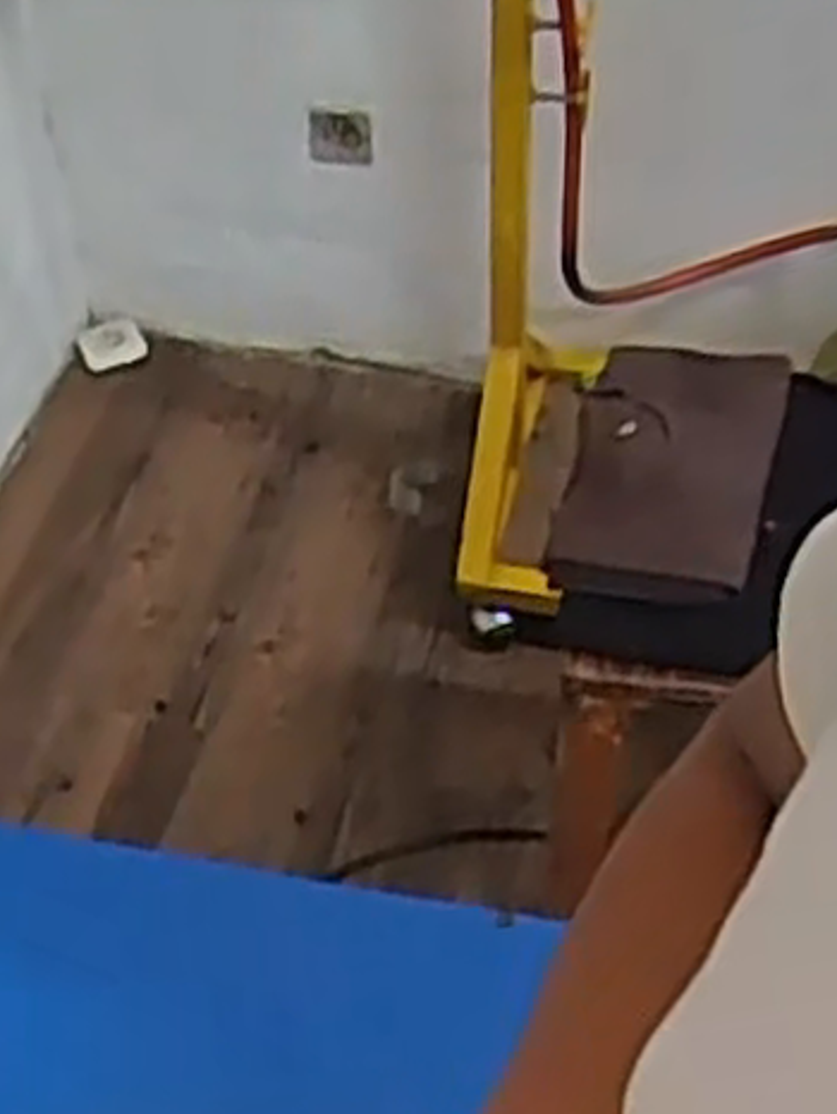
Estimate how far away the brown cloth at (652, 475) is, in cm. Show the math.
Edges: (692, 350), (634, 601)
Physical span ~ 20.3 cm
Span in the image = sqrt((692 - 634)**2 + (601 - 350)**2) = 258 px
Focal length ~ 1770 px
Depth = focal length * physical span / span in the image = 1770 * 20.3 / 258 = 139.3 cm
